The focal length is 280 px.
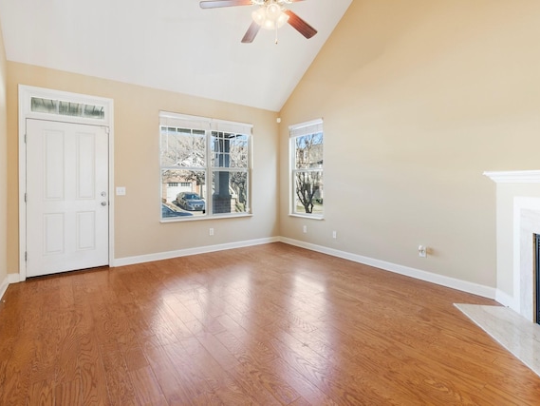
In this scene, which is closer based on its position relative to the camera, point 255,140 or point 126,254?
point 126,254

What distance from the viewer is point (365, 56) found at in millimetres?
4067

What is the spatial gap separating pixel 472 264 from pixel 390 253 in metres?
0.97

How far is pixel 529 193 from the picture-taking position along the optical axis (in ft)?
8.22

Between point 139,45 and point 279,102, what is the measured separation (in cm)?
270

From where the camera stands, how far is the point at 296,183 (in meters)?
5.61

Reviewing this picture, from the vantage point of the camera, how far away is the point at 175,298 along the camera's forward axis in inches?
116

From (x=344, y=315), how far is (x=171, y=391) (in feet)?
5.23

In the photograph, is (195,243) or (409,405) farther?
(195,243)

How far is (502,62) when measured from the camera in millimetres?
2825

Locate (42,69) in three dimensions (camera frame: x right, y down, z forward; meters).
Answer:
(-2.91, -1.70, 3.50)

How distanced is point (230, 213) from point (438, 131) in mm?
3574

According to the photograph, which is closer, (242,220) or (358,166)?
(358,166)

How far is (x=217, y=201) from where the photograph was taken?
17.1 ft

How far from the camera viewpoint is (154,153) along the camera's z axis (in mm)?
4372

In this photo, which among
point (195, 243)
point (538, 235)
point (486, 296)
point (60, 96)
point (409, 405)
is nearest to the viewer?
point (409, 405)

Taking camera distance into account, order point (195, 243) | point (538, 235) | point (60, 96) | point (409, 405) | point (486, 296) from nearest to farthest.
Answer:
point (409, 405), point (538, 235), point (486, 296), point (60, 96), point (195, 243)

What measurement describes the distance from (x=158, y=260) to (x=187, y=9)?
357cm

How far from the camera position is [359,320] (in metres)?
2.47

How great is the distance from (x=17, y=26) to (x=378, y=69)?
4.47m

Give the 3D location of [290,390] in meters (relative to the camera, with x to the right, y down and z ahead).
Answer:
(0.12, 1.09, 1.61)

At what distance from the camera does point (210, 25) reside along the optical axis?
150 inches

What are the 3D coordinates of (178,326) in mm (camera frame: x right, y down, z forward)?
(-777, 1051, 2353)
